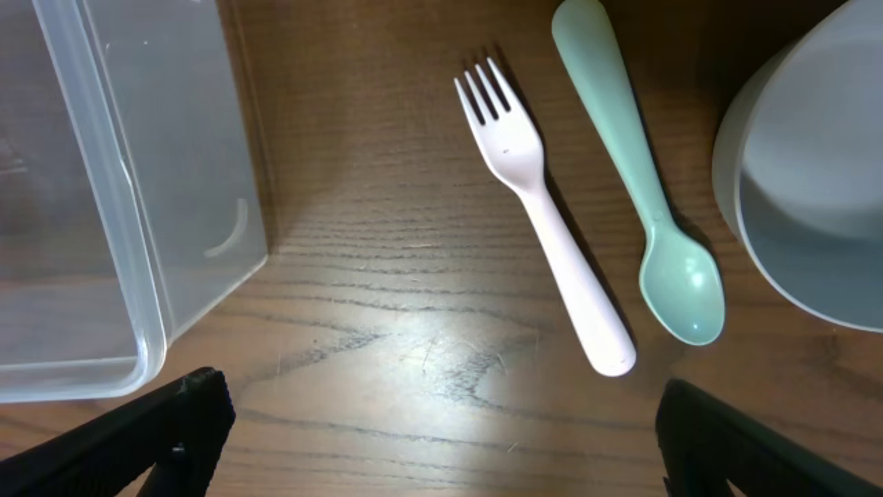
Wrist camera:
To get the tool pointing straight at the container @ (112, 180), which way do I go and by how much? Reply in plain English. Go 9.3 centimetres left and 3.6 centimetres up.
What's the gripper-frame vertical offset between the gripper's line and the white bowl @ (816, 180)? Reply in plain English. 1.9 centimetres up.
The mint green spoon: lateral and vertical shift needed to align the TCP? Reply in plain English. Jog 8.7 centimetres right and 1.8 centimetres up.
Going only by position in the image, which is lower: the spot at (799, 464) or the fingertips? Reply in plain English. In the image, the spot at (799, 464) appears lower than the fingertips.
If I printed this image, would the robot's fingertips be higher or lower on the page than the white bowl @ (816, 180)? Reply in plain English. The robot's fingertips are lower in the image.
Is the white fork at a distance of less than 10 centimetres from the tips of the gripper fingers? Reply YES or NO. NO
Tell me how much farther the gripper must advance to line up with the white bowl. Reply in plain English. Something like 11.2 centimetres.
